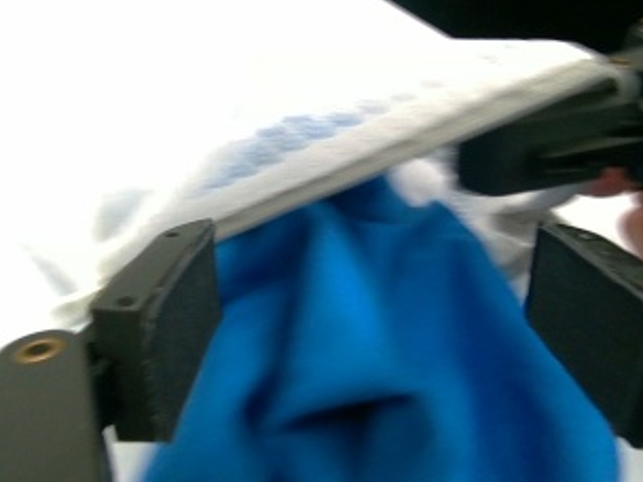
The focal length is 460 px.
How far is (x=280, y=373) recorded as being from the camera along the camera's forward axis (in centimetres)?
15.1

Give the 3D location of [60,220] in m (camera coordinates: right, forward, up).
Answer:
(-0.108, 0.190, 0.008)

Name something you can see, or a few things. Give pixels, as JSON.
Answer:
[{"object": "blue cloth", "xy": [377, 379]}]

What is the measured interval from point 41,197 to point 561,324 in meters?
0.20

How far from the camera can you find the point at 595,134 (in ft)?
0.37

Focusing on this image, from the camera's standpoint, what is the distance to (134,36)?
0.28 metres

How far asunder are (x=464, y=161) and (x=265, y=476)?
110 mm

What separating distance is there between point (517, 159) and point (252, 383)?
4.00 inches

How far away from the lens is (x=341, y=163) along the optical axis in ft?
0.39

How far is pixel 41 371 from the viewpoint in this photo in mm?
61

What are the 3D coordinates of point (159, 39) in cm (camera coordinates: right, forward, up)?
(-9.9, 28.3, 12.4)

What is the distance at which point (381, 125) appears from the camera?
117 mm

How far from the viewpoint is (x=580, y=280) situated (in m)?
0.08

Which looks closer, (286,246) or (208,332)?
(208,332)

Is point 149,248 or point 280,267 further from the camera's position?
point 280,267

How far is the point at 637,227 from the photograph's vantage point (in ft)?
0.57

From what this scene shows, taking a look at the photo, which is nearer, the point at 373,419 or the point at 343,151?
the point at 343,151
